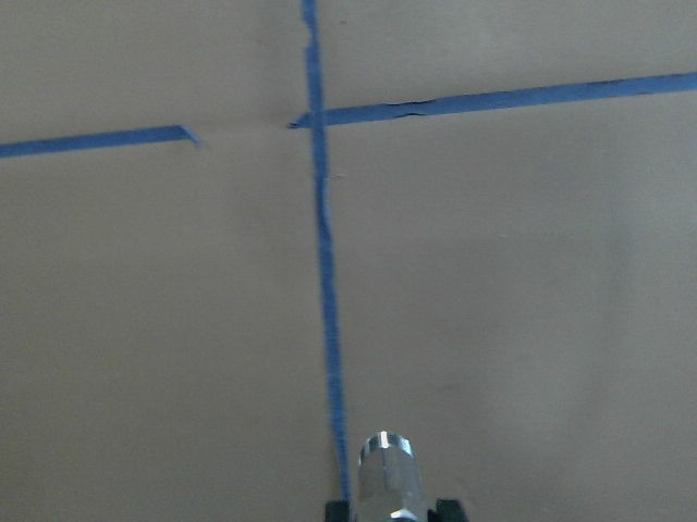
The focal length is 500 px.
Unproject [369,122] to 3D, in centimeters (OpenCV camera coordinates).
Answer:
(1.2, -8.5, 31.1)

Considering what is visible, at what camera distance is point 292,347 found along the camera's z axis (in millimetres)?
322

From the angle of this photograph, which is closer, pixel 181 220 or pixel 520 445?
pixel 520 445

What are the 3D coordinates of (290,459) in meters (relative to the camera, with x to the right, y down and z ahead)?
(-0.038, 0.129, 0.324)

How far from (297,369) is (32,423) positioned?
0.20 meters

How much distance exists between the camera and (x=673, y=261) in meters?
0.28

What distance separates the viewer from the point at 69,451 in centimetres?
35.1

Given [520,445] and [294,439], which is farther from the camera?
[294,439]

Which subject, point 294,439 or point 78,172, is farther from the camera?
point 78,172

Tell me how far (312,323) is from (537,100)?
191 mm

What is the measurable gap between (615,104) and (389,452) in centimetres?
23.5

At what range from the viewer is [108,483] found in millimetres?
346

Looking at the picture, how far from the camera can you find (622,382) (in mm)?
289

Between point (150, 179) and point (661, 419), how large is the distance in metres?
0.35

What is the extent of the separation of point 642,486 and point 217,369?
26.5 centimetres

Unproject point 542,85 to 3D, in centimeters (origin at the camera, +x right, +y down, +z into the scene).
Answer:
(11.3, -10.2, 29.4)

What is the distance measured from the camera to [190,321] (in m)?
0.33

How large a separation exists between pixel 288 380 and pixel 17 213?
22.5 cm

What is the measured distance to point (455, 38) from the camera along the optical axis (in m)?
0.30

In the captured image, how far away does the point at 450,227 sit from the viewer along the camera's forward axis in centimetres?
30.4

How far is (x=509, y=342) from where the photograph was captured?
299 mm
